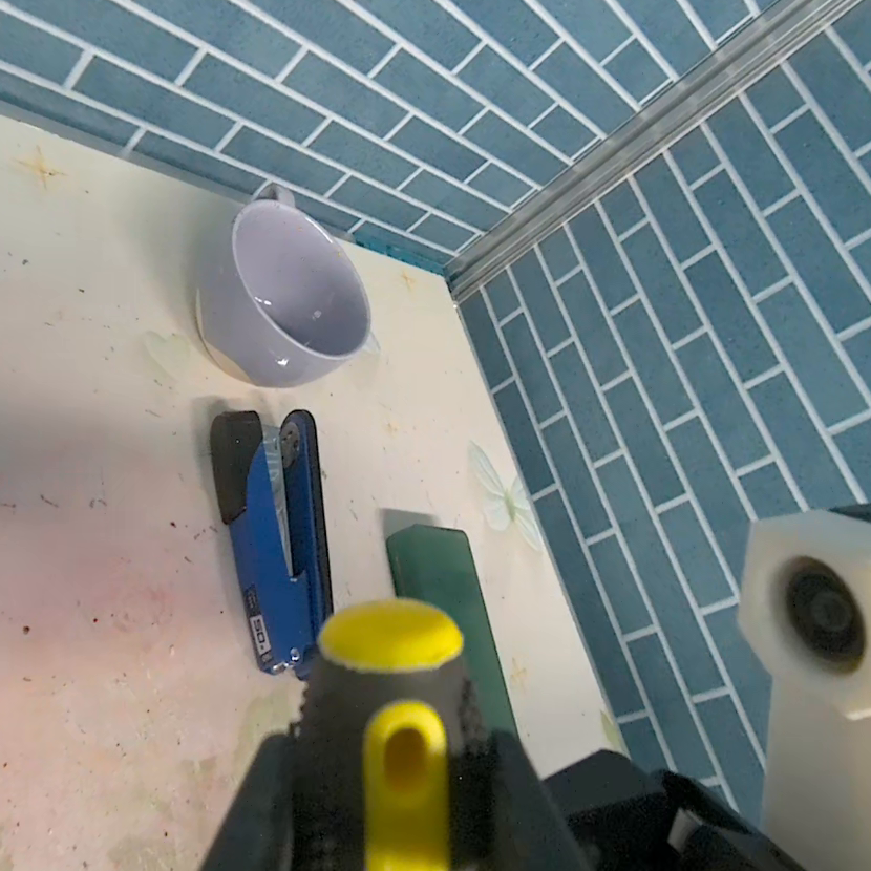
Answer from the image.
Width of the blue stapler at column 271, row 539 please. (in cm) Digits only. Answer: 5.5
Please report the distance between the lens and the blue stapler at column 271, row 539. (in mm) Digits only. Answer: 400
